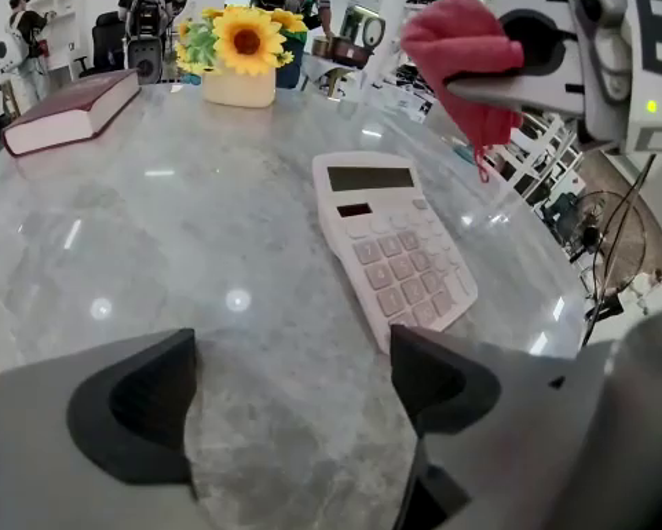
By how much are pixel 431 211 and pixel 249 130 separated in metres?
0.241

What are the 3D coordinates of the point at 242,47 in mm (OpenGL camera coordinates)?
(-108, 291, -171)

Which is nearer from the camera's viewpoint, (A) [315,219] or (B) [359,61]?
(A) [315,219]

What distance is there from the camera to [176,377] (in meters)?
0.076

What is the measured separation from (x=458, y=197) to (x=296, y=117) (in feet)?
0.973

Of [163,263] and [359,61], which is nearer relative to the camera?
[163,263]

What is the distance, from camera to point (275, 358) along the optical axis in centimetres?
10.9

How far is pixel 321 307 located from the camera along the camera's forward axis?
135 millimetres

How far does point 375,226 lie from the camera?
155 millimetres

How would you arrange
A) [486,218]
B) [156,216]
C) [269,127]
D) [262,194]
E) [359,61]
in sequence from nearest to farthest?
[156,216], [262,194], [269,127], [486,218], [359,61]

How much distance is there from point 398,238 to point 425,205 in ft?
0.222

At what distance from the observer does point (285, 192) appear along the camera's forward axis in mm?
180

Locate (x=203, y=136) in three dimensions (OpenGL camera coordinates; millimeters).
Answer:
(-149, 150, -187)

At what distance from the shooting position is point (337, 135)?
0.286m

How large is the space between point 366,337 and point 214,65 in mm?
338

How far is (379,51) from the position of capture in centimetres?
156.7

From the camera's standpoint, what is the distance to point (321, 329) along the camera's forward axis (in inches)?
5.01

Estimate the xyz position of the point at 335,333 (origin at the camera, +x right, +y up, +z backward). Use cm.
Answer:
(0.3, -4.3, -12.9)

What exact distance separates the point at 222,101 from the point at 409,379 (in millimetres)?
406

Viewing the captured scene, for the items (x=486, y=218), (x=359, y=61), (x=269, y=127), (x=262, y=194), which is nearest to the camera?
(x=262, y=194)

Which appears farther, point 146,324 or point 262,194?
point 262,194

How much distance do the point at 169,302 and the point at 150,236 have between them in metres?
0.055

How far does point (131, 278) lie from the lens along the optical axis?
9.5 cm
